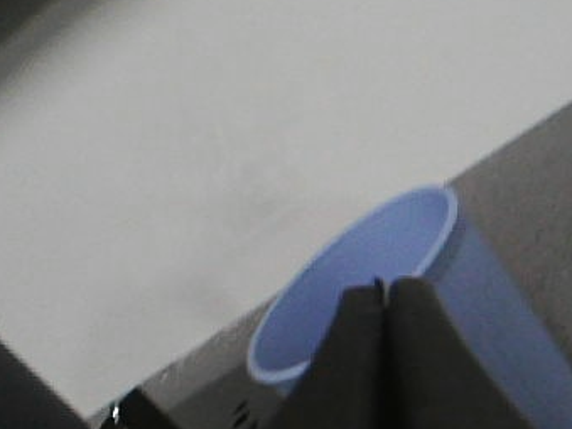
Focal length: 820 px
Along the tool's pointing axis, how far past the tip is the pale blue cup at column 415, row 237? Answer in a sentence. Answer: Along the gripper's pointing direction, the pale blue cup at column 415, row 237 lies ahead of the fingertips by 15.4 centimeters.
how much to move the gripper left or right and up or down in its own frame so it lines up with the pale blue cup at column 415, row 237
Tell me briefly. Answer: Move the gripper 1.0 centimeters right and 6.7 centimeters down.
